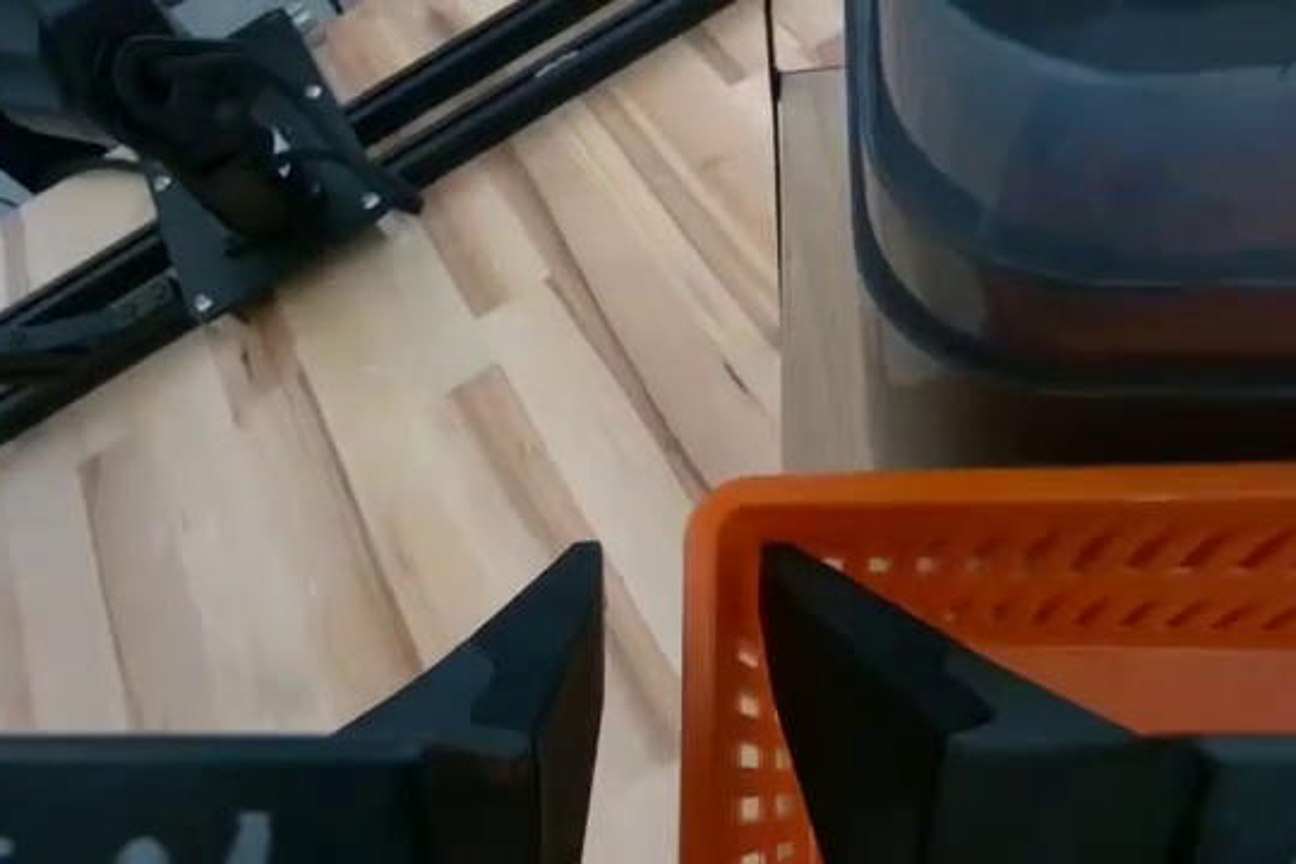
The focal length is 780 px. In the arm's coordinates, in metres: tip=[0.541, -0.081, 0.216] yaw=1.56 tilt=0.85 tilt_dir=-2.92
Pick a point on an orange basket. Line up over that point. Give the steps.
Orange basket: at (1177, 589)
Going straight down, the gripper lands at: (695, 571)
Offset right in the image: about 0.074 m
Offset up in the image: about 0.003 m
Image right, in the arm's axes = (cos(yaw), sin(yaw)) = (cos(1.56), sin(1.56)) = (0.011, 1.000)
Image up, in the arm's axes = (-sin(yaw), cos(yaw)) = (-1.000, 0.011)
Move = offset right * image right + offset up * image up = 0.074 * (0.011, 1.000) + 0.003 * (-1.000, 0.011) = (-0.002, 0.074) m
Goal = tip + move = (0.541, -0.081) + (-0.002, 0.074) = (0.539, -0.007) m
Distance to move = sqrt((-0.002)^2 + 0.074^2) = 0.074 m
Lined up to begin with (within 0.02 m)? 0.074 >= 0.02, so no
